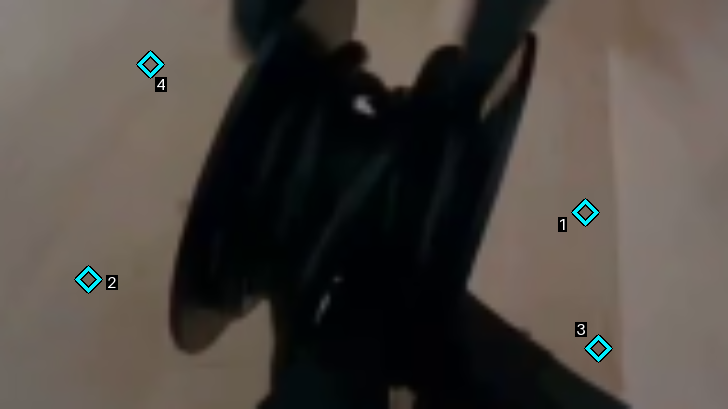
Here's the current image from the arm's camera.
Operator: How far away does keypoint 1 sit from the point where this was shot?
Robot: Roughly 0.234 m from the viewpoint.
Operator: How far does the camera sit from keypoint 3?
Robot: Maybe 0.199 m.
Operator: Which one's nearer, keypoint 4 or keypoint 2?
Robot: Keypoint 2 is in front.
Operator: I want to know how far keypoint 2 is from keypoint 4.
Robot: approx 0.089 m
